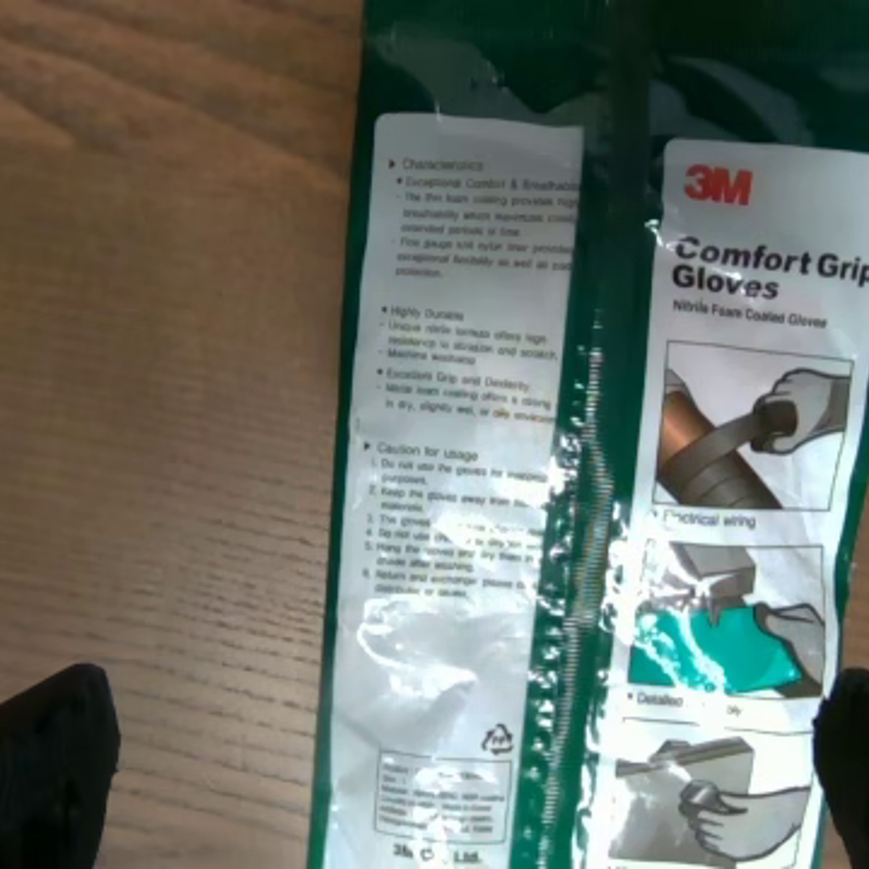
approach-axis distance from the jaw tips to the glove package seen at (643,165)	11.9cm
gripper-frame vertical shift to the glove package	Up 4.9cm
lateral move to align with the glove package	Right 4.3cm
